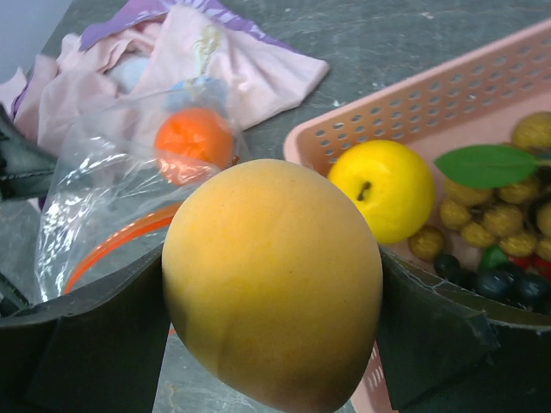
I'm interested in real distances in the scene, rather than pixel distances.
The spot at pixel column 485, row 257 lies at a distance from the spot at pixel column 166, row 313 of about twenty-two centimetres.
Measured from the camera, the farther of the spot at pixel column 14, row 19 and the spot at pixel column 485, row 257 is the spot at pixel column 14, row 19.
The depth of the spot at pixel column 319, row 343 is nine centimetres.
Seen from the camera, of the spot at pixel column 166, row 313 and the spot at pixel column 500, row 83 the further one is the spot at pixel column 500, row 83.
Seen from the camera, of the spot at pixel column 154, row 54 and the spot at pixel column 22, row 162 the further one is the spot at pixel column 154, row 54.
